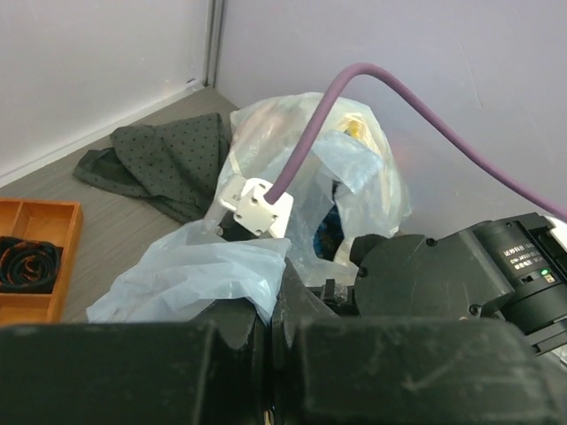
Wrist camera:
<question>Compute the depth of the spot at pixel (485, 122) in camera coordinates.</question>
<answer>about 660 millimeters</answer>
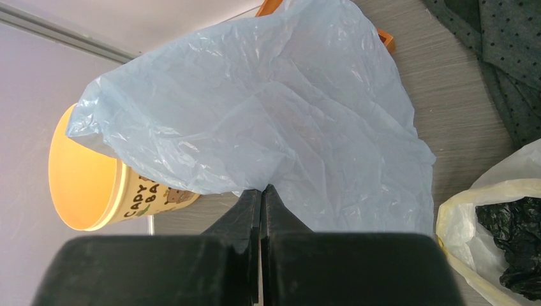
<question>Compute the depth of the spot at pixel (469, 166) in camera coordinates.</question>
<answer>about 411 millimeters</answer>
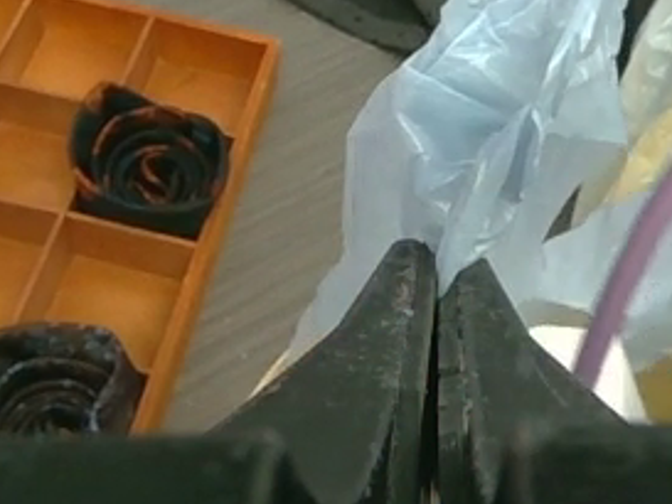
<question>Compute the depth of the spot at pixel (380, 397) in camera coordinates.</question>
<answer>about 92 millimeters</answer>
